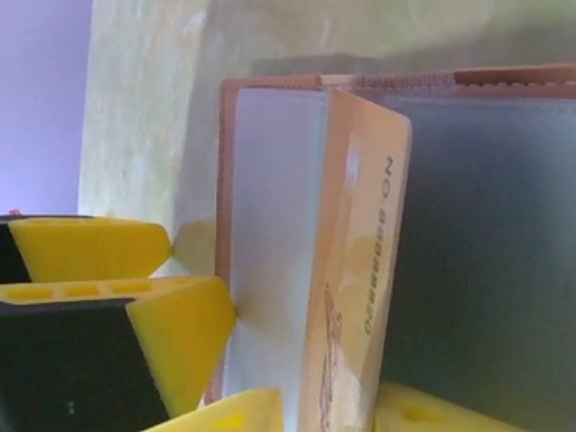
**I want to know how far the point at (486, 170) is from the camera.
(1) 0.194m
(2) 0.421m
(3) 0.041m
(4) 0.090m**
(4)

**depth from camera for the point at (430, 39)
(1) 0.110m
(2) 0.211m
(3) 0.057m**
(1)

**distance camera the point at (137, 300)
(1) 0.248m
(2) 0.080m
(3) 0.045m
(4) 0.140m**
(4)

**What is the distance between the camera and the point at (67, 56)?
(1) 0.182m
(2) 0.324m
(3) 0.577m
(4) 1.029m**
(3)

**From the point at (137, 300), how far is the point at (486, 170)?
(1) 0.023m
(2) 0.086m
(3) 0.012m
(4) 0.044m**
(2)

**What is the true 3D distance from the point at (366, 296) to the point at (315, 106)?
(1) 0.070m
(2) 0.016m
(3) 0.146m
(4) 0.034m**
(1)

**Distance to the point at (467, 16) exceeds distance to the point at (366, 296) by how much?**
0.023m

